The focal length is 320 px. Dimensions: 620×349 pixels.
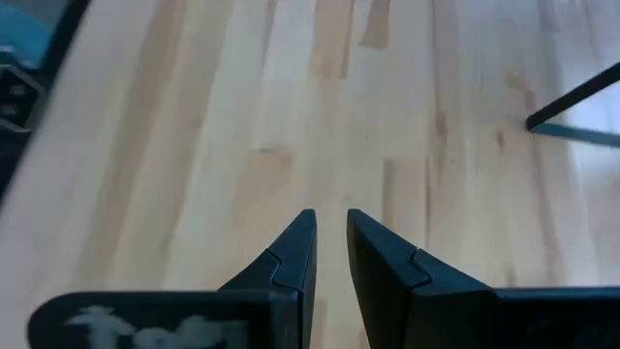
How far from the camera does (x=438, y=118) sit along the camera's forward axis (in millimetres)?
331

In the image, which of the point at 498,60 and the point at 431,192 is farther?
the point at 498,60

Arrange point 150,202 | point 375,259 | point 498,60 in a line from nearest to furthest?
point 375,259 → point 150,202 → point 498,60

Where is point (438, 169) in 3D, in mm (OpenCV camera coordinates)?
(129, -3, 314)

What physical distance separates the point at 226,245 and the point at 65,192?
142 millimetres

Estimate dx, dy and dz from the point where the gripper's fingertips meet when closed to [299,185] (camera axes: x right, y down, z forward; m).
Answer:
(-0.019, -0.006, 0.182)

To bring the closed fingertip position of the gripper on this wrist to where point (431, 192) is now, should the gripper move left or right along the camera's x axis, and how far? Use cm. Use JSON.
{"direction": "right", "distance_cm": 10.8}

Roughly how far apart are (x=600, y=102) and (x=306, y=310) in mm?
467

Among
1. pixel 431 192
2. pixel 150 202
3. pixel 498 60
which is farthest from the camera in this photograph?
pixel 498 60

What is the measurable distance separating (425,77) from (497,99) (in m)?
0.085

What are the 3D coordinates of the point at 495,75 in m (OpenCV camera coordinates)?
(0.214, -0.111, 0.359)

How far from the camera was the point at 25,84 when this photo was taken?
256 mm

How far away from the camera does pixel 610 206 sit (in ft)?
1.068

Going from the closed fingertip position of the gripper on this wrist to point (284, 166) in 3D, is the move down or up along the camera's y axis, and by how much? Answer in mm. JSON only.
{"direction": "up", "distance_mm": 24}

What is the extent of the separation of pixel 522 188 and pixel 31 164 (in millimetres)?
458

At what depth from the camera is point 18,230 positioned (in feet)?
0.817

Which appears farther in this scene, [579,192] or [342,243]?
[579,192]

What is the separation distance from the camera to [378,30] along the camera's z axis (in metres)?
0.357

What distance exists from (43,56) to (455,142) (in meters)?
0.412

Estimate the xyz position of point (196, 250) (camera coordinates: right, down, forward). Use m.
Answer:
(-0.094, 0.065, 0.262)

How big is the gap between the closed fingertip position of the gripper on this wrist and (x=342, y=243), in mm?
177

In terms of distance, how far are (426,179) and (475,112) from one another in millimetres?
101

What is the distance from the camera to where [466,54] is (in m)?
0.363

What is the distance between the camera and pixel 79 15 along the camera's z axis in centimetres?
31.4

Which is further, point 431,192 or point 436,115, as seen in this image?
point 436,115

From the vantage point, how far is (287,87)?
32.0 centimetres

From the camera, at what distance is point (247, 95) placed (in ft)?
1.023
